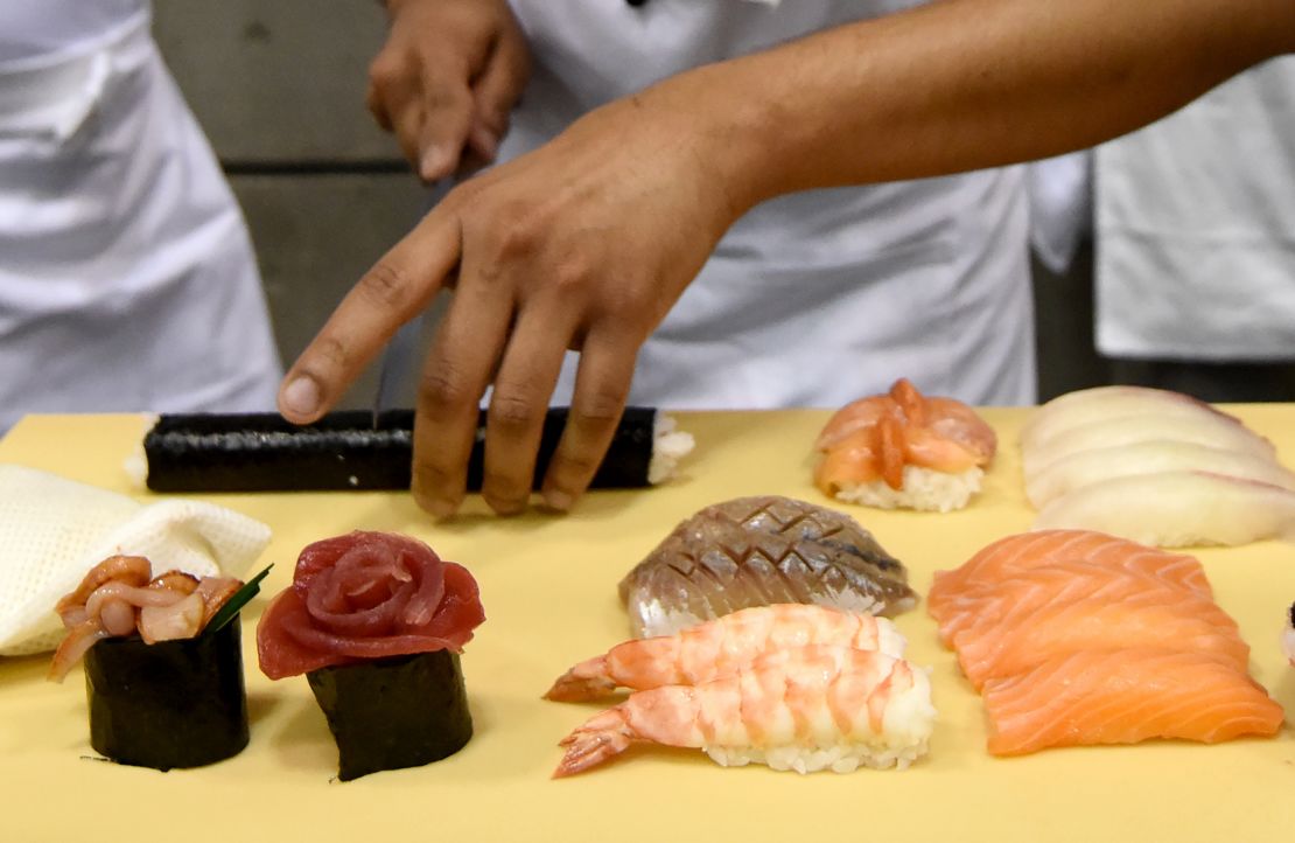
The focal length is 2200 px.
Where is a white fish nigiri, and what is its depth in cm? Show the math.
Pixel: (1149, 432)
Endpoints: (1022, 453), (1271, 443)
Apparent size = sqrt((1271 - 1022)**2 + (453 - 443)**2) = 249 px
Real size ~ 8.0 cm
Depth = focal length * real size / apparent size = 2200 * 8.0 / 249 = 70.7 cm
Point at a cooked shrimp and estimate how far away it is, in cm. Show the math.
Pixel: (777, 715)
Endpoints: (562, 740), (928, 702)
Apparent size = sqrt((928 - 562)**2 + (740 - 702)**2) = 368 px
Real size ~ 9.6 cm
Depth = focal length * real size / apparent size = 2200 * 9.6 / 368 = 57.4 cm
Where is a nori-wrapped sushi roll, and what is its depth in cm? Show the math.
Pixel: (365, 450)
Endpoints: (148, 454), (687, 446)
Apparent size = sqrt((687 - 148)**2 + (454 - 446)**2) = 539 px
Real size ~ 17.9 cm
Depth = focal length * real size / apparent size = 2200 * 17.9 / 539 = 73.1 cm
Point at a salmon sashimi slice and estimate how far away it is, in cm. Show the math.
Pixel: (1125, 702)
Endpoints: (987, 706), (1274, 702)
Apparent size = sqrt((1274 - 987)**2 + (706 - 702)**2) = 287 px
Real size ~ 7.6 cm
Depth = focal length * real size / apparent size = 2200 * 7.6 / 287 = 58.3 cm
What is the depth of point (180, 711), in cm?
57.9
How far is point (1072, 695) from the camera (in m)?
0.581
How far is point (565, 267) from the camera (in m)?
0.666
